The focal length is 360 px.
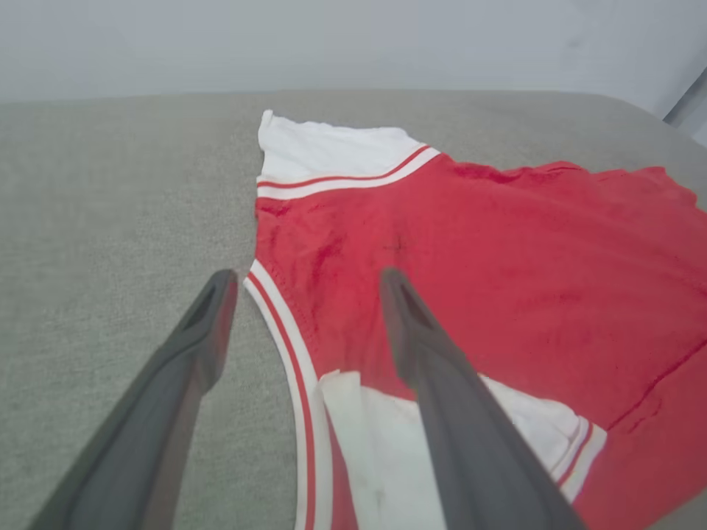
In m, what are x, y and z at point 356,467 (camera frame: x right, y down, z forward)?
(0.001, 0.092, 0.168)

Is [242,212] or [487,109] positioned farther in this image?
[487,109]

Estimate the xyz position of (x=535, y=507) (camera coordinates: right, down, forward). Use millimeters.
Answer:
(26, 34, 53)

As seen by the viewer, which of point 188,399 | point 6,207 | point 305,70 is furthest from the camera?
point 305,70

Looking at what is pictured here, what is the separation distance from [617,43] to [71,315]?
1056mm

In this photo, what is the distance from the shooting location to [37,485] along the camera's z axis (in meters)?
0.139

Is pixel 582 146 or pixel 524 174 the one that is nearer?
pixel 524 174

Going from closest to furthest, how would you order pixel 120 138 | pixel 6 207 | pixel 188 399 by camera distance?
pixel 188 399 < pixel 6 207 < pixel 120 138

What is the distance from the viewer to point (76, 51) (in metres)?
0.452

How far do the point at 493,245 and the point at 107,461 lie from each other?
0.874ft

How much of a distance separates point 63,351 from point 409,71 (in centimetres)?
67.3

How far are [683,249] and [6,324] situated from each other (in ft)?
1.591

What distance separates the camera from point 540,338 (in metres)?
0.232

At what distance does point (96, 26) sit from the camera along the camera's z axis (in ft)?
1.443

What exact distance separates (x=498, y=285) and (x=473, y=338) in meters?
0.052

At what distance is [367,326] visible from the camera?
0.211 metres

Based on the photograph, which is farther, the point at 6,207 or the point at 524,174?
the point at 524,174

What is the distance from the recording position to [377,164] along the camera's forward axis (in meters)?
0.307

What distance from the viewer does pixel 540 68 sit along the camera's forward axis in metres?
0.759

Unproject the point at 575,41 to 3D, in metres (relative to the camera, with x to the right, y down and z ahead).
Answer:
(0.449, -0.453, 0.736)

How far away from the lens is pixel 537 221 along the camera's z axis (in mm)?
302

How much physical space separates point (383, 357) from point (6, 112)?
41.1 centimetres

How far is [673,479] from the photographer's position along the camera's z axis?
19.4cm
